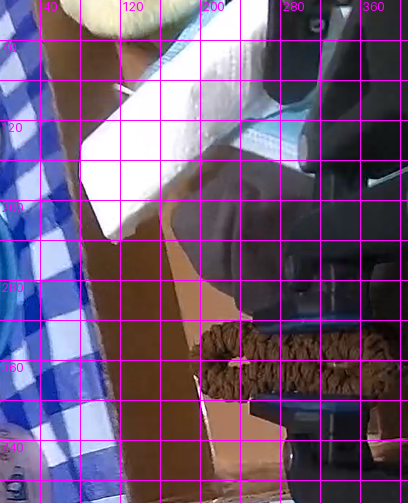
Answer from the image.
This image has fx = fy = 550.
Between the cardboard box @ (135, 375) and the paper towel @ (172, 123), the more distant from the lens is the cardboard box.
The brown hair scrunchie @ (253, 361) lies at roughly 15.3 centimetres from the camera.
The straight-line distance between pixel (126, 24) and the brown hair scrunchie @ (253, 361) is 16.8 centimetres.
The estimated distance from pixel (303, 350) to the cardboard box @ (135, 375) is 10.9 centimetres.
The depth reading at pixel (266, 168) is 17.8 centimetres.
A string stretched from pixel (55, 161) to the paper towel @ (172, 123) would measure 18.5 centimetres.
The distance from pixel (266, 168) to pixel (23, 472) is 24.6 centimetres.
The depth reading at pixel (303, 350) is 14.2 centimetres.
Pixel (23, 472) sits 30.8 centimetres from the camera.
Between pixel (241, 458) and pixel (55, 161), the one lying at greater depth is pixel (55, 161).
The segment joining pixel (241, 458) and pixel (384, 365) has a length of 13.5 centimetres.
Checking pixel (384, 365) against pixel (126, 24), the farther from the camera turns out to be pixel (126, 24).
